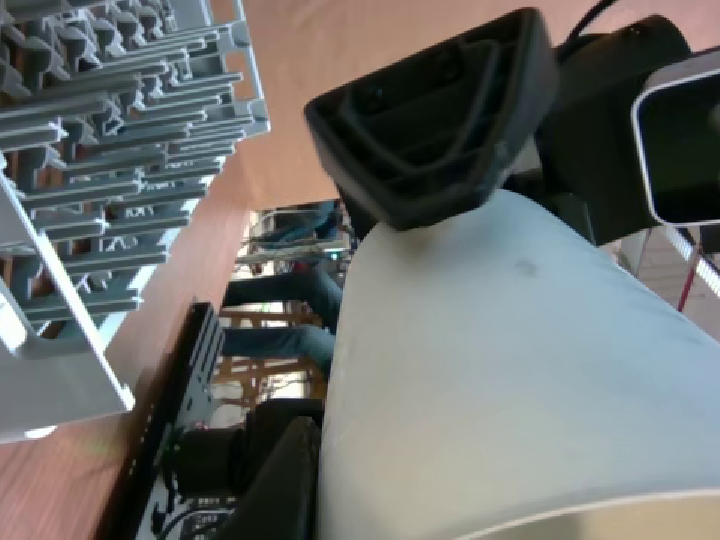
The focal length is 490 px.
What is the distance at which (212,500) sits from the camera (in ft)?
1.42

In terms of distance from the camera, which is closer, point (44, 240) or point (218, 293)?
point (44, 240)

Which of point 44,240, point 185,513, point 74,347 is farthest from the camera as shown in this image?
point 185,513

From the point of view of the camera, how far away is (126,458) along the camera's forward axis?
0.41 metres

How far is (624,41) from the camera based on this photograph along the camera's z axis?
0.19m

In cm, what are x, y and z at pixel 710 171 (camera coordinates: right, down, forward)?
(9.3, -2.6, 13.6)

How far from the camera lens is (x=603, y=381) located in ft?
0.21

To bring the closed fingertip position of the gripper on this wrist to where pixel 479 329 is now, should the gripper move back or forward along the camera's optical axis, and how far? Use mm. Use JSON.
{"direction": "back", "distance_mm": 17}

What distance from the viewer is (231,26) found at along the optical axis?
58.8cm

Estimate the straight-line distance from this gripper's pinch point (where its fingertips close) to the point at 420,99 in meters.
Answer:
0.08

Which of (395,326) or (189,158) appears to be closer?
(395,326)

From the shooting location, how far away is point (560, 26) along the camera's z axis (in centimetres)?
68.8

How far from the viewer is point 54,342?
237mm

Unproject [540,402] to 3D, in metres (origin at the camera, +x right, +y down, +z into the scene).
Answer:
(0.023, 0.017, 0.063)

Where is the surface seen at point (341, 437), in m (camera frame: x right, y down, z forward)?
(-0.003, 0.025, 0.074)

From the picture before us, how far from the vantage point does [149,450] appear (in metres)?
0.43

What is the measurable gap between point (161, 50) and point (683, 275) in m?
3.83

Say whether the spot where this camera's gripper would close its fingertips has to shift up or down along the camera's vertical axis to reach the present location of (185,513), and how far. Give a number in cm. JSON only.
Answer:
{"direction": "down", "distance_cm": 18.9}

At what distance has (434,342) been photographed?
0.08m

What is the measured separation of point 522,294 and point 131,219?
0.39 metres

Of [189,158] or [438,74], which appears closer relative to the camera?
[438,74]

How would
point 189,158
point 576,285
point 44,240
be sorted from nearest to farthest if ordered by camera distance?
point 576,285
point 44,240
point 189,158

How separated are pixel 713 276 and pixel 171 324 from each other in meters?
3.58

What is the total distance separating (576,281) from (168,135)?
389 mm

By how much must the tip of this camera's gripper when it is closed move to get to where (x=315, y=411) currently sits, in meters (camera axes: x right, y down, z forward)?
(-0.031, 0.087, 0.321)

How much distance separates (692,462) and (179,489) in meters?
0.46

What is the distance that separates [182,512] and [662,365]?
0.47 meters
